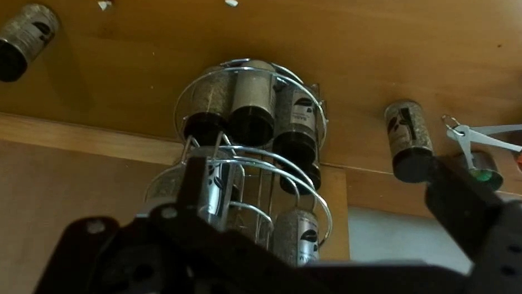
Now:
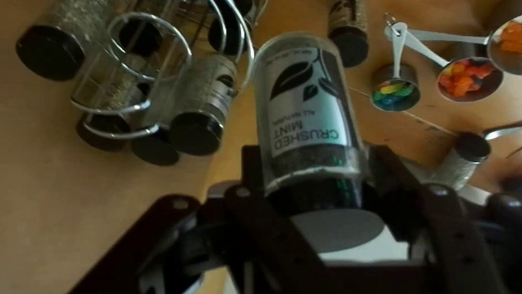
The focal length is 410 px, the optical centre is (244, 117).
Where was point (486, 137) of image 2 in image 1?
out of view
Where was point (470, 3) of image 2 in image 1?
out of view
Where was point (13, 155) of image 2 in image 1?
out of view
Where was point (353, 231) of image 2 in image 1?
moved
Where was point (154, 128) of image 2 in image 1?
out of view
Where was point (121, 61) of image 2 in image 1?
hidden
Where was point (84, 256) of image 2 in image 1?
out of view
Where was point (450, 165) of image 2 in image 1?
out of view
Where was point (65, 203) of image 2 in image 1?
out of view
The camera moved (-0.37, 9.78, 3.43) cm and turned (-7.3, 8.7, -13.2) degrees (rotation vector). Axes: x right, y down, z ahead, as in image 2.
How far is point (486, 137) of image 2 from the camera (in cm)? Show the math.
Match in image 1: out of view, so can't triangulate
Depth by eye ≈ 57.6 cm
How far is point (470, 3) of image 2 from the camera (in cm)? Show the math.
Match in image 1: out of view, so can't triangulate
Depth by eye ≈ 44.4 cm
